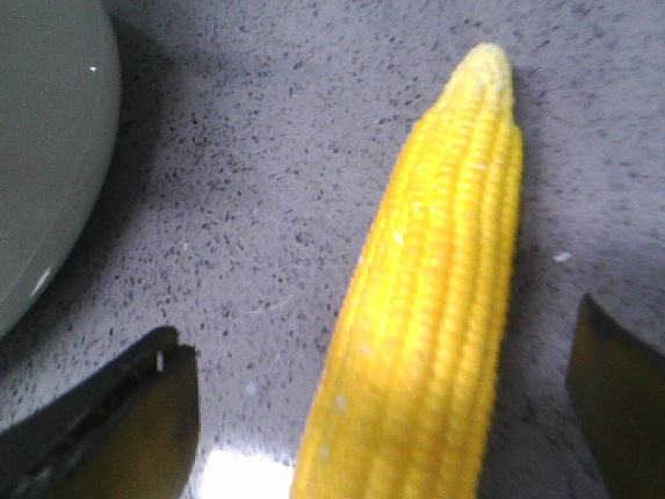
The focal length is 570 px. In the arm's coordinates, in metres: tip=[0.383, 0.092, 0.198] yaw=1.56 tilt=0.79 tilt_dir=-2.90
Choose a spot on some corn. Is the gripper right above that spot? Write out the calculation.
Corn: pixel (398, 424)
Spot straight below the gripper: (421, 384)
Gap right in the picture: about -0.007 m
Gap up in the picture: about -0.009 m
Picture right, in the arm's axes = (cos(yaw), sin(yaw)) = (cos(1.56), sin(1.56)) = (0.011, 1.000)
Picture up, in the arm's axes = (-sin(yaw), cos(yaw)) = (-1.000, 0.011)
Move = gap right * picture right + gap up * picture up = -0.007 * (0.011, 1.000) + (-0.009) * (-1.000, 0.011) = (0.009, -0.007) m
Target = tip + move = (0.383, 0.092) + (0.009, -0.007) = (0.392, 0.085) m
Distance to move = sqrt(0.009^2 + (-0.007)^2) = 0.011 m
Lined up (within 0.02 m)? 0.011 < 0.02, so yes
